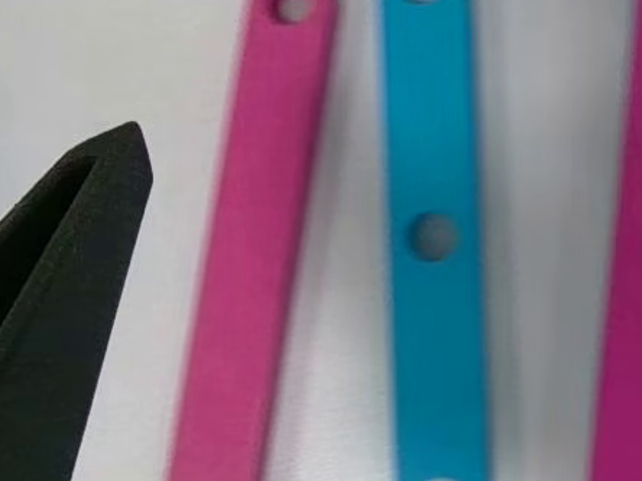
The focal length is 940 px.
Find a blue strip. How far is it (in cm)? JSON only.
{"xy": [440, 325], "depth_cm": 18.0}
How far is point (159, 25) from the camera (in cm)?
20.1
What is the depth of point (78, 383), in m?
0.10
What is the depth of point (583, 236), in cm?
18.3
